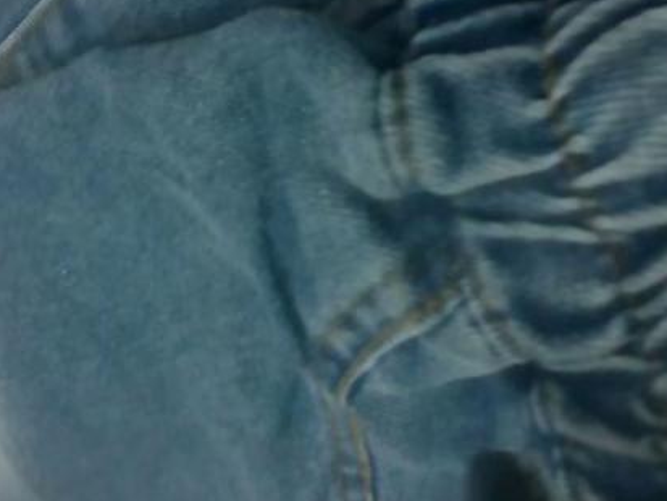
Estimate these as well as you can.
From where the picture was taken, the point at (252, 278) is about 197 mm away.
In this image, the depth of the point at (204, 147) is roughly 192 mm.
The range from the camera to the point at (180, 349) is 225 mm.
